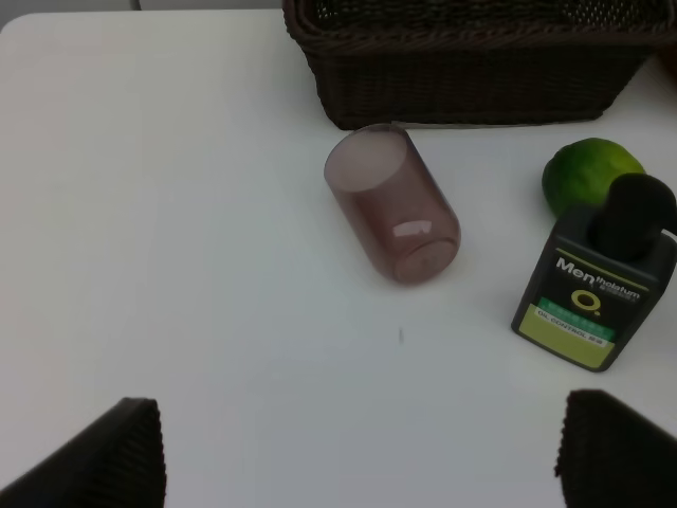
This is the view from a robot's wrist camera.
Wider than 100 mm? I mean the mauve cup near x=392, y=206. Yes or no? No
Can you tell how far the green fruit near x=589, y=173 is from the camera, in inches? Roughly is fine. About 17 in from the camera.
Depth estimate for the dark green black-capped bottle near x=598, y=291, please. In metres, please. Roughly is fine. I'd say 0.34 m.
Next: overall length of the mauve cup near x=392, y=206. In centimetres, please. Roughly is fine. Looks like 11 cm.
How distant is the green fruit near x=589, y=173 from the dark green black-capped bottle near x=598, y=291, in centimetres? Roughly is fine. Approximately 13 cm.
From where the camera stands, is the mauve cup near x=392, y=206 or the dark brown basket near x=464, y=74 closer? That would be the mauve cup.
